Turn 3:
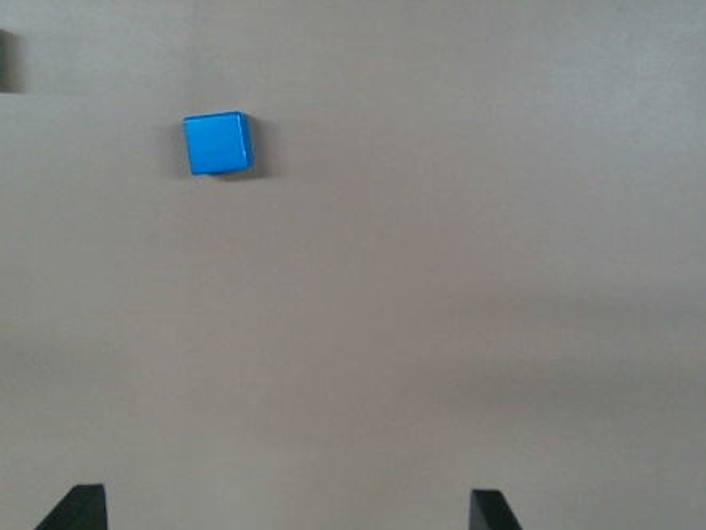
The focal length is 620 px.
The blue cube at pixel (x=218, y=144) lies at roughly 532mm from the camera.
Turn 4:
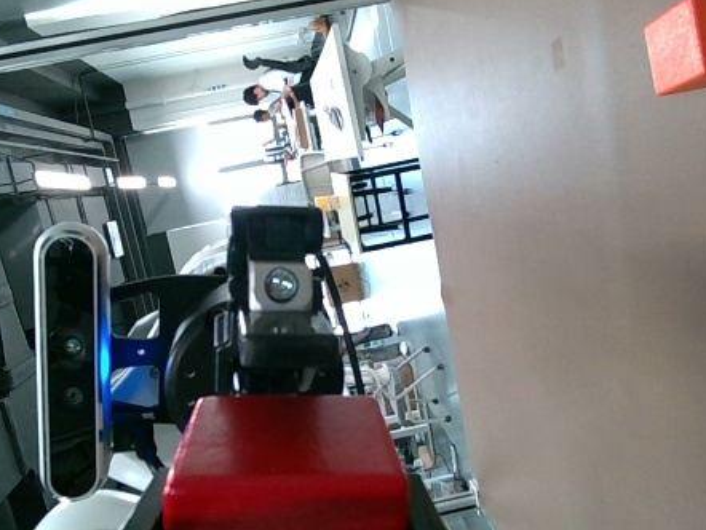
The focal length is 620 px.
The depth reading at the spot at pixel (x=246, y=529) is 122mm.
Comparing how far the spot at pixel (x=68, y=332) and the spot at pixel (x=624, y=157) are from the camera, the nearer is the spot at pixel (x=68, y=332).
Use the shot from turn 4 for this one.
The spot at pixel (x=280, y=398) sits 165mm from the camera.
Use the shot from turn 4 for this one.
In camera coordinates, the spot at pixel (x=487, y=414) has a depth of 1198mm.
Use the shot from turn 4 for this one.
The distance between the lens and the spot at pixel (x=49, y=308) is 212mm.
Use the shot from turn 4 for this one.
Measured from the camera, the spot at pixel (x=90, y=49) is 1207mm away.
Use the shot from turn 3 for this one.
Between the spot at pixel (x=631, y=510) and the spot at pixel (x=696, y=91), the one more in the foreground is the spot at pixel (x=696, y=91).
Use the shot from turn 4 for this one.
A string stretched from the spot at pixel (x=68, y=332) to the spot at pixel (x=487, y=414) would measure 1082mm.
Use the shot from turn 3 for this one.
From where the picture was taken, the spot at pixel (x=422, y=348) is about 627mm away.
